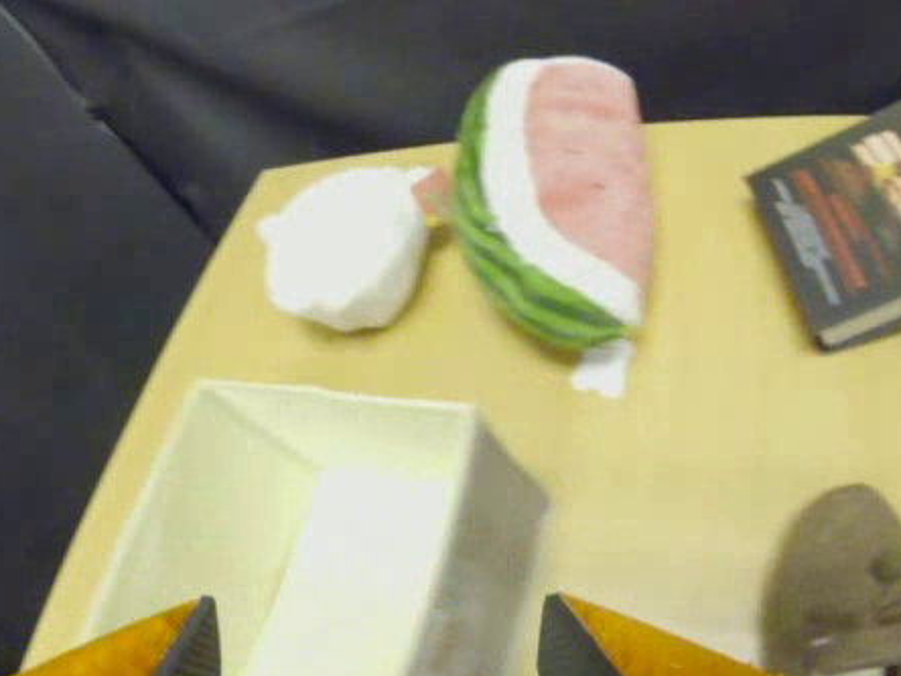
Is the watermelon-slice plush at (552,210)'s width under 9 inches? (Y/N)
Y.
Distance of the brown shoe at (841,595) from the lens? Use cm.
It's about 24.8 centimeters away.
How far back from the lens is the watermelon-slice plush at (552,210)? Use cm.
That's 42.6 centimeters.
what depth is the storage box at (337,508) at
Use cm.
It's roughly 45.6 centimeters from the lens.
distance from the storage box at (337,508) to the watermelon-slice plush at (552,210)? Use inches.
It's about 11.2 inches.
